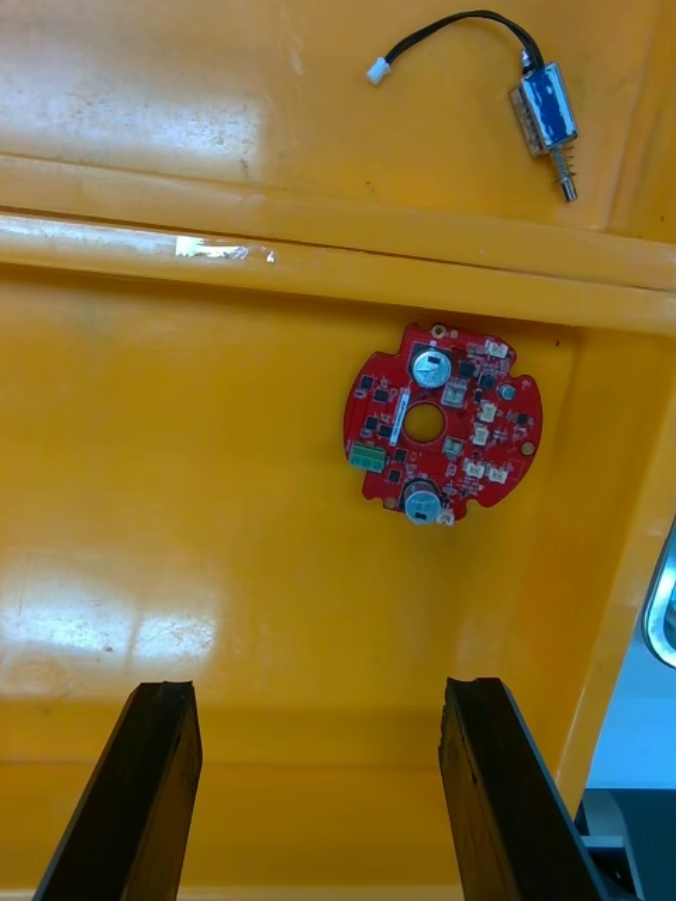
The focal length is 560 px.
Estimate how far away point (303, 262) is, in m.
0.177
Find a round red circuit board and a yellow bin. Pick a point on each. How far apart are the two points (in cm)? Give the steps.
Round red circuit board: pixel (492, 430), depth ≈ 25.5 cm
Yellow bin: pixel (169, 452), depth ≈ 26.0 cm
Offset across the image ≈ 15.0 cm
Depth offset = 26.0 − 25.5 = 0.5 cm
Total distance = √(offset across the image² + depth offset²) = √(15.0² + 0.5²) = 15.0 cm
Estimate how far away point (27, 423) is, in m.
0.250
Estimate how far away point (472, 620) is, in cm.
30.2
